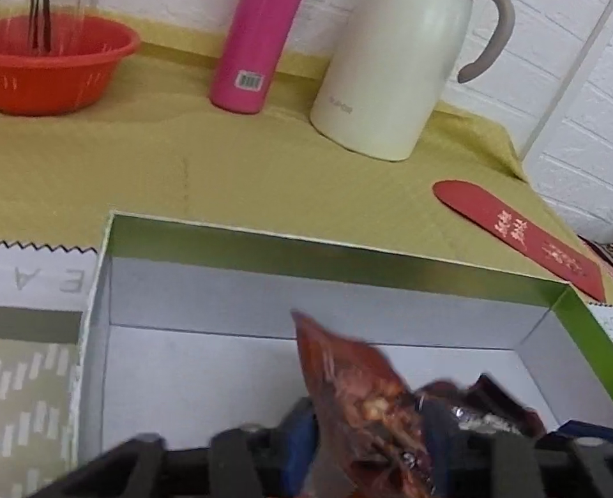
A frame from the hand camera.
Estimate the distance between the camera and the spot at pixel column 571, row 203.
Approx. 0.812 metres

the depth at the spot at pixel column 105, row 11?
Approx. 0.466 metres

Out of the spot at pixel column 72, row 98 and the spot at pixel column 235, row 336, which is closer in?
The spot at pixel column 235, row 336

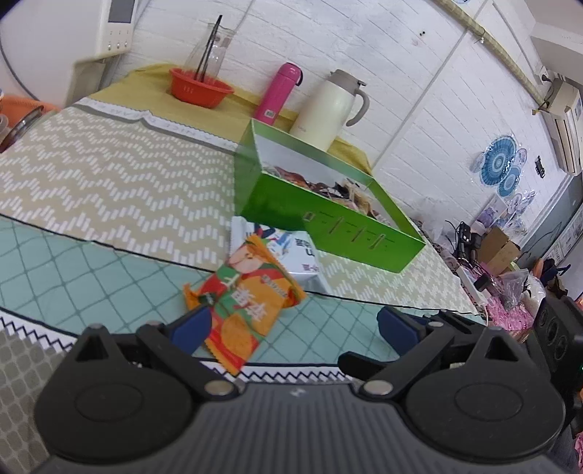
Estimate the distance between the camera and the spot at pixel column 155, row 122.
Approx. 0.384 metres

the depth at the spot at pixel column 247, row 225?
Approx. 0.262 metres

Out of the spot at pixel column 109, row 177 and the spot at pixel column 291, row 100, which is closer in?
The spot at pixel column 109, row 177

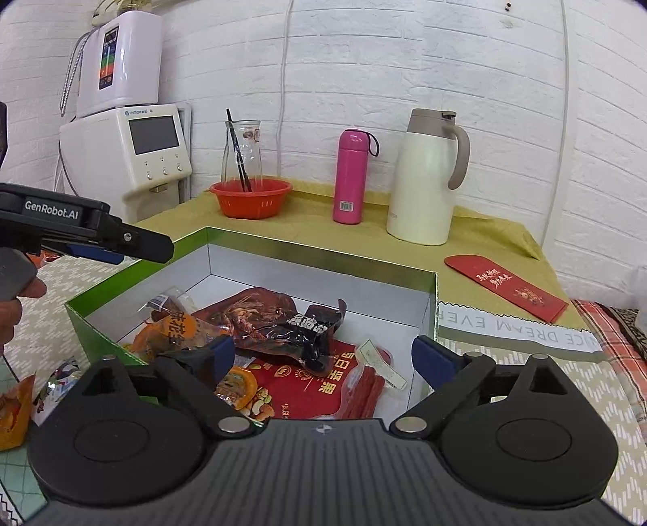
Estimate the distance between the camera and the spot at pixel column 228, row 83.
Approx. 0.671 metres

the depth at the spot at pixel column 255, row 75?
Approx. 0.644 metres

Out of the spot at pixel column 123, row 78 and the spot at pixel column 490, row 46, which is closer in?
The spot at pixel column 490, row 46

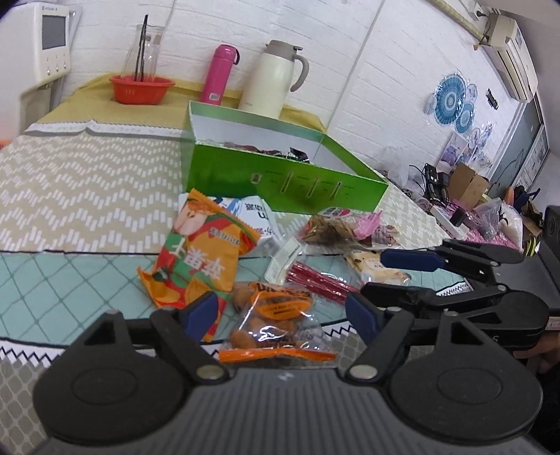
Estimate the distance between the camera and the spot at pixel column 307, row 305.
Approx. 0.161 metres

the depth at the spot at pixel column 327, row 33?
Approx. 0.703 metres

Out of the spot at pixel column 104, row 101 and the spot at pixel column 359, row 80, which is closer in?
The spot at pixel column 104, row 101

